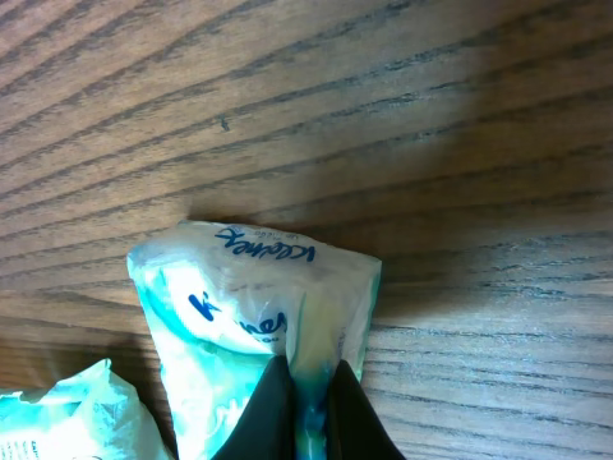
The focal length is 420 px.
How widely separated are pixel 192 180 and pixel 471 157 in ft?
0.212

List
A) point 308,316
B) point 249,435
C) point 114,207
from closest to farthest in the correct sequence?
point 249,435, point 308,316, point 114,207

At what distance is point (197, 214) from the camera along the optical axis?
0.107 m

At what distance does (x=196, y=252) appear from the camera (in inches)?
3.71

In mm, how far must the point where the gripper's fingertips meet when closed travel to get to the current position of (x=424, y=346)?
26

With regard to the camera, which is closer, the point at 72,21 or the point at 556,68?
the point at 556,68

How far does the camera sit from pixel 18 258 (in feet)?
0.473

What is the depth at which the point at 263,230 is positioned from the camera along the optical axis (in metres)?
0.099

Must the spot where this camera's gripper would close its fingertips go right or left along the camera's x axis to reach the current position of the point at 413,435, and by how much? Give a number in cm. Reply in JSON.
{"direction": "right", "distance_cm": 2.6}

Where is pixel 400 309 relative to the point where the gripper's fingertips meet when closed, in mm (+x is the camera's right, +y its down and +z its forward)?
(18, -16, 2)

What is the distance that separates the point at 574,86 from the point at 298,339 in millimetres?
67

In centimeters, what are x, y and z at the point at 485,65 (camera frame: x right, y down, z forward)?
(3.1, -2.8, 6.9)

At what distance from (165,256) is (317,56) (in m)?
0.055

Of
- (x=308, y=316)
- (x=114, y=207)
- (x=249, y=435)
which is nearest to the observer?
(x=249, y=435)

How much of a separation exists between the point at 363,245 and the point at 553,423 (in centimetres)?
6.2

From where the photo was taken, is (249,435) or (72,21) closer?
(249,435)

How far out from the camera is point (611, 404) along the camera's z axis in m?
0.088

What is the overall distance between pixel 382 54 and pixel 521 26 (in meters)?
0.023

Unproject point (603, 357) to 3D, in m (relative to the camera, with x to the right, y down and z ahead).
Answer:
(0.062, 0.027, 0.083)

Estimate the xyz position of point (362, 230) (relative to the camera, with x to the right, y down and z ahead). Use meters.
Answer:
(0.012, 0.000, 0.092)

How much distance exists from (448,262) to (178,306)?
0.063 m

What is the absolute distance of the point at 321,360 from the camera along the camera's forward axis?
83 mm

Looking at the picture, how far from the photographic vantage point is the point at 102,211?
0.390 feet

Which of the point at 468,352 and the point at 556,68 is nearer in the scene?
the point at 556,68

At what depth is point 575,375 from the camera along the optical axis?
0.287ft

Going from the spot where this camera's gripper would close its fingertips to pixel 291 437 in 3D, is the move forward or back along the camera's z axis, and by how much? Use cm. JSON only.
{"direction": "back", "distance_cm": 1.7}

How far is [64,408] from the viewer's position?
12.4cm
